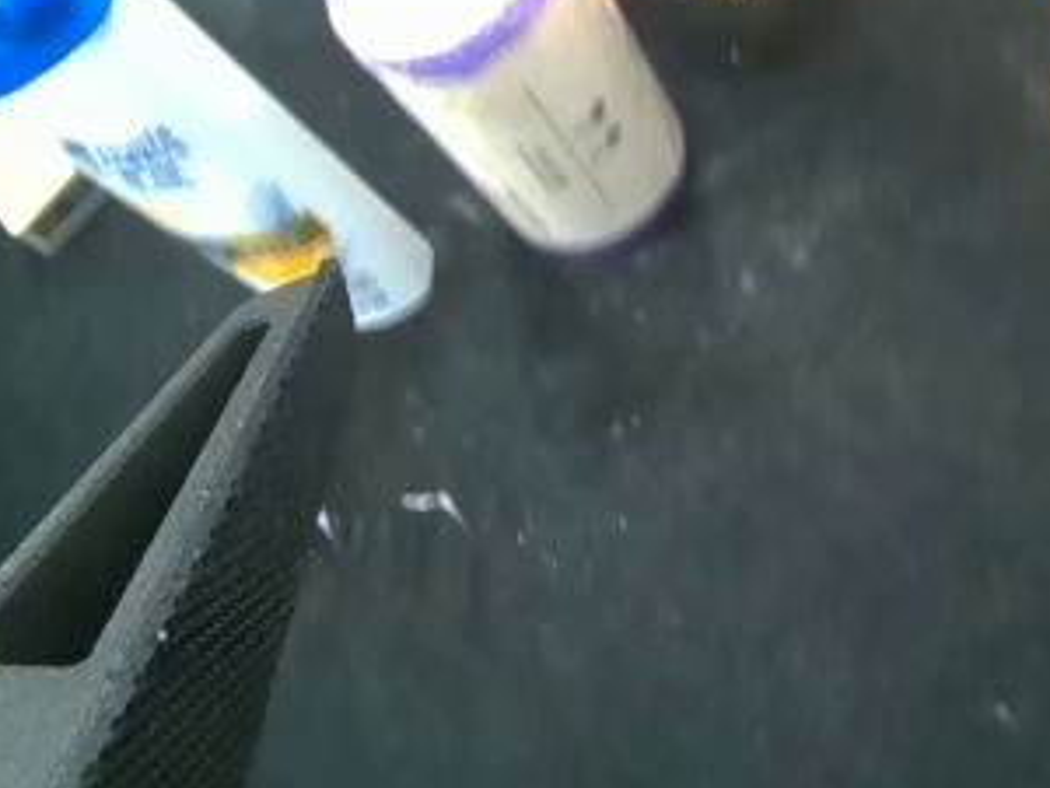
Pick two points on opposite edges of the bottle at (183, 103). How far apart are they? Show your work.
Real size ~ 4.7 cm
Endpoints: (105, 188), (227, 57)
Size in pixels = sqrt((227 - 105)**2 + (188 - 57)**2) = 179 px
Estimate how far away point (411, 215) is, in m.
0.39
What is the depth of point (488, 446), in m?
0.35
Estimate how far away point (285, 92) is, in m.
0.43
